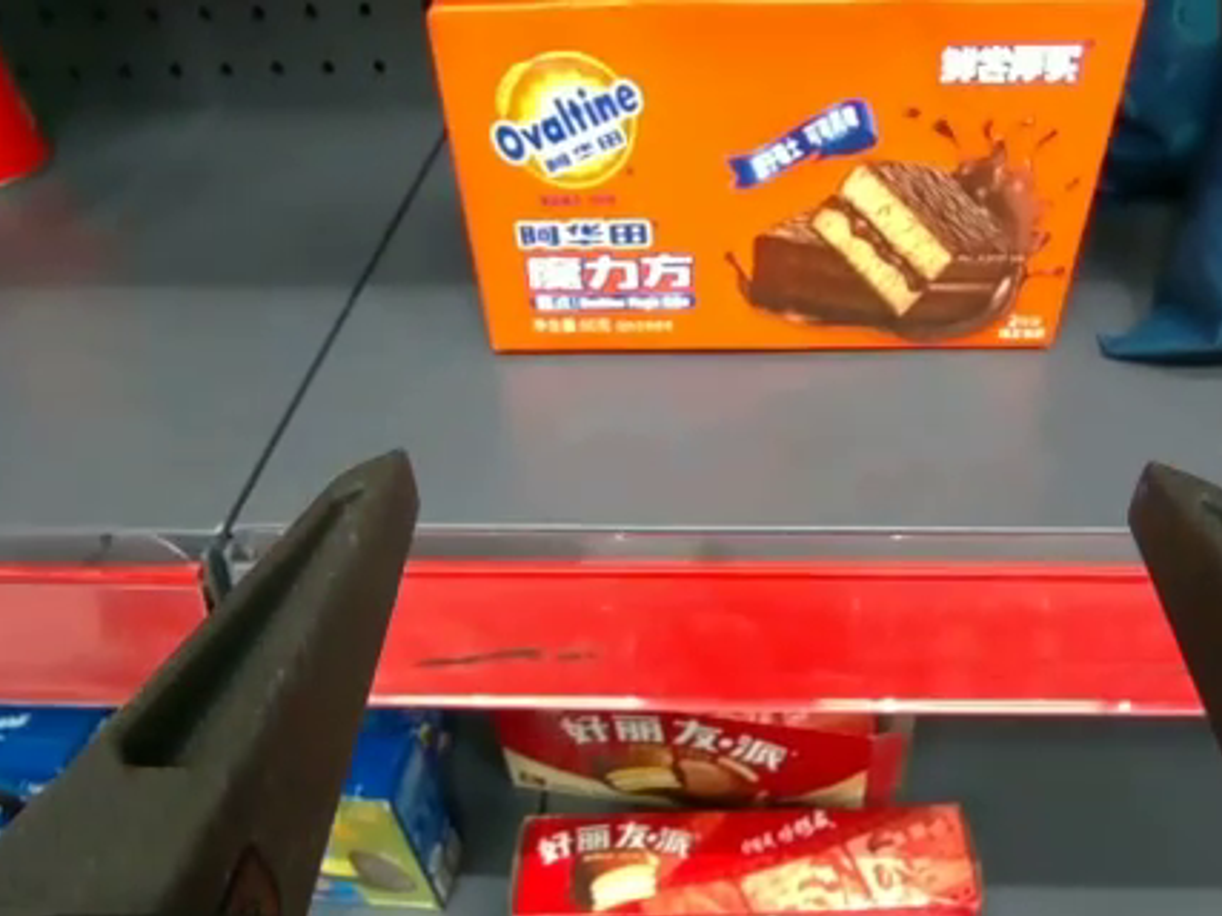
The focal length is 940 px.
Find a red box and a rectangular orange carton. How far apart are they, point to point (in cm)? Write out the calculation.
Red box: at (765, 900), depth ≈ 48.3 cm
Rectangular orange carton: at (771, 173), depth ≈ 26.1 cm
Offset in the image plane ≈ 29.5 cm
Depth offset = 48.3 − 26.1 = 22.2 cm
Distance = √(offset in the image plane² + depth offset²) = √(29.5² + 22.2²) = 36.9 cm
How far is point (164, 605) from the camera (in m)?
0.239
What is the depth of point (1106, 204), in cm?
37.2
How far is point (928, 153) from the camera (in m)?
0.255
